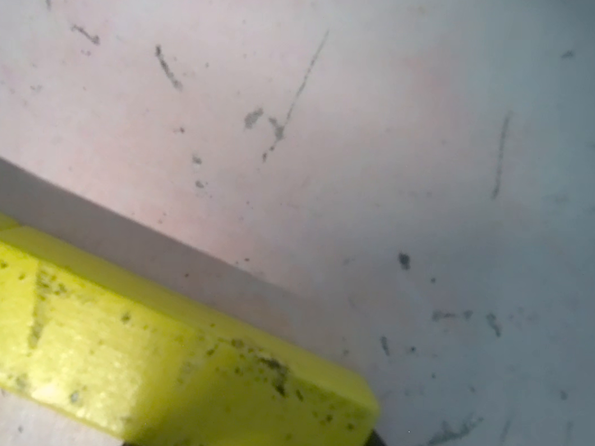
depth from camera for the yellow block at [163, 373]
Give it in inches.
3.1 in
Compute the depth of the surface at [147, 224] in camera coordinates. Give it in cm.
8.9 cm
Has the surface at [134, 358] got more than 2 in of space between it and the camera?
yes
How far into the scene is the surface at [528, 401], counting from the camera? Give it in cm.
10.6 cm
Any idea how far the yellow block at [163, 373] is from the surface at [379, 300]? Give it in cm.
5.5 cm
